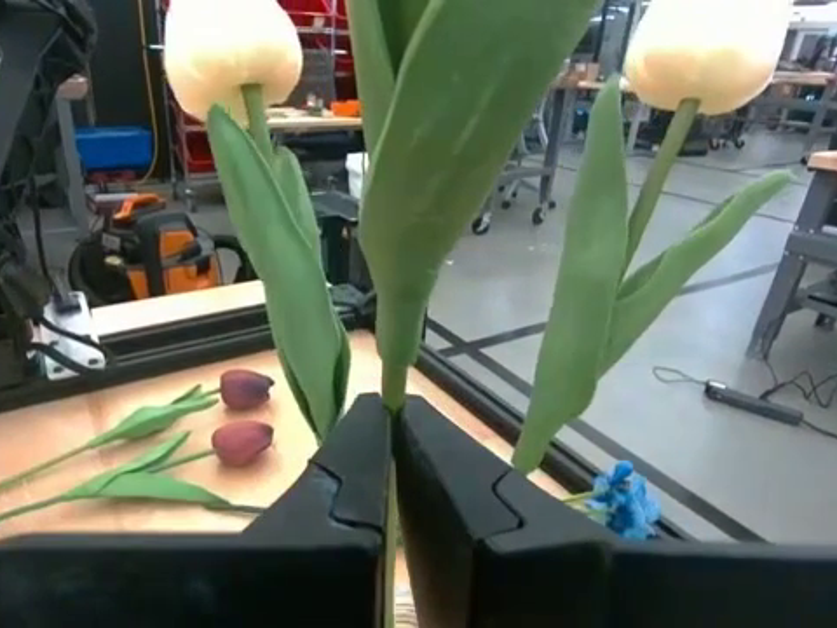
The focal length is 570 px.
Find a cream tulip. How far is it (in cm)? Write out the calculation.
Location: (232, 51)
Edges: (164, 63), (302, 63)
Span in the image = 302 - 164 = 138 px
True span ≈ 3.4 cm
Depth = focal length · true span / span in the image = 570 · 3.4 / 138 = 14.0 cm
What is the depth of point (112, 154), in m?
3.617
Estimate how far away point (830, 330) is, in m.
2.589
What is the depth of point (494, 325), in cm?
255.6
